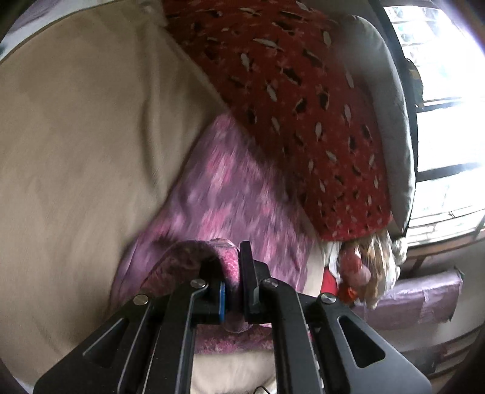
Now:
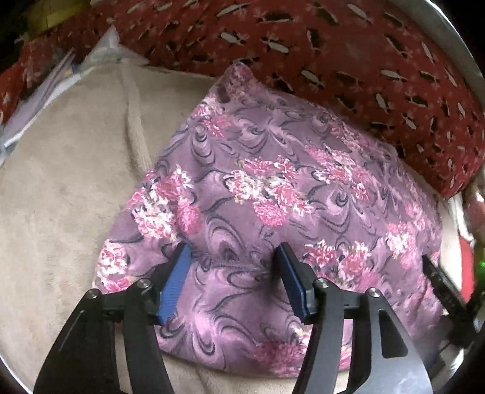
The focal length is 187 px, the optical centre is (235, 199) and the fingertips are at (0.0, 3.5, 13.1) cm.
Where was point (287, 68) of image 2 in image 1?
[264, 107]
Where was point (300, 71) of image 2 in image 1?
[271, 116]
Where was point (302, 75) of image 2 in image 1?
[270, 119]
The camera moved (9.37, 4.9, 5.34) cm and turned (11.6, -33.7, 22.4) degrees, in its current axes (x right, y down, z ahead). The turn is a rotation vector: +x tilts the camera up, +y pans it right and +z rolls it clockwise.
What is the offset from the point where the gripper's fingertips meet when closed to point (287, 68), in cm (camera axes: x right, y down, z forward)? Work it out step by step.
Match in image 1: (264, 107)
Lens distortion: too large to triangulate
Depth ≈ 22.7 cm
Right of the camera ≈ 8.0 cm
Down from the camera ≈ -20.1 cm
Offset = (right, down, depth) - fingertips = (8.0, -20.1, 22.7) - (0.0, 3.5, 13.1) = (8.0, -23.6, 9.6) cm
Between the fingers? no
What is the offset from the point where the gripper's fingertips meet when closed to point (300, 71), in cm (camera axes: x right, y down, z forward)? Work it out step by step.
Match in image 1: (271, 116)
Lens distortion: too large to triangulate
Depth ≈ 22.5 cm
Right of the camera ≈ 10.1 cm
Down from the camera ≈ -19.6 cm
Offset = (right, down, depth) - fingertips = (10.1, -19.6, 22.5) - (0.0, 3.5, 13.1) = (10.1, -23.1, 9.4) cm
Between the fingers? no
